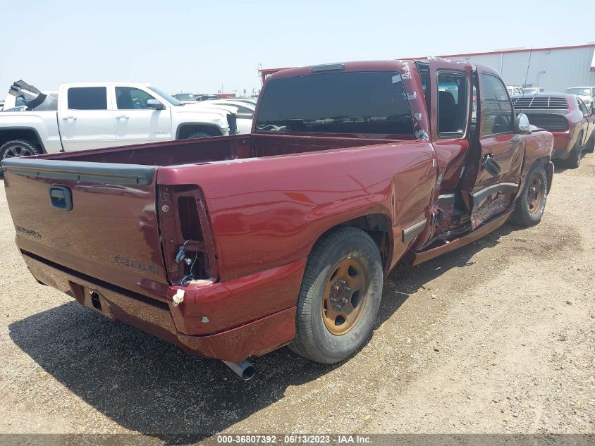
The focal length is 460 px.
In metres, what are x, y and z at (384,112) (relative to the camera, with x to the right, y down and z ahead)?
(0.71, -0.90, 3.73)

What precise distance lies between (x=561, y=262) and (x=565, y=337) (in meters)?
1.75

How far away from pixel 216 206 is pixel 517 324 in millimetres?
2681

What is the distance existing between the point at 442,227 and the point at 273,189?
2.37 metres

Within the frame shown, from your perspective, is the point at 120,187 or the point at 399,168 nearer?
the point at 120,187

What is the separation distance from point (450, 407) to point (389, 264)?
3.52ft

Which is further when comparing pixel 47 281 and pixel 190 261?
pixel 47 281

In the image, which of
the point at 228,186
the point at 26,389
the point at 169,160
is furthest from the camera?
the point at 169,160

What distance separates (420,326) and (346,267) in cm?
100

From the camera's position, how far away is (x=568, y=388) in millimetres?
2776

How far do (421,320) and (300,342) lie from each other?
1.35 meters

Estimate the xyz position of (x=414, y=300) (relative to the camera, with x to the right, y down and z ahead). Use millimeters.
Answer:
(1013, 673, 3995)

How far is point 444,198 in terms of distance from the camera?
4.21 metres

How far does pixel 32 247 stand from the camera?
118 inches

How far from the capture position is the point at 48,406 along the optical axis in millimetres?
2683

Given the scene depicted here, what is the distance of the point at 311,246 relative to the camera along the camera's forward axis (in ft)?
8.45

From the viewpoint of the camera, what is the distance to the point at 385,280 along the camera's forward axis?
4.30 meters

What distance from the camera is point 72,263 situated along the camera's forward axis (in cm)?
270

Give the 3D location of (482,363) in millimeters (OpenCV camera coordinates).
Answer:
(1228, 936, 3054)

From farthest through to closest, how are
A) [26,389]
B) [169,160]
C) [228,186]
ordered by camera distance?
[169,160], [26,389], [228,186]

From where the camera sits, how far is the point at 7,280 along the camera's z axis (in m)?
4.56

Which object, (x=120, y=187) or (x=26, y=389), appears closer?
(x=120, y=187)

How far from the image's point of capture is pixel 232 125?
9751 millimetres
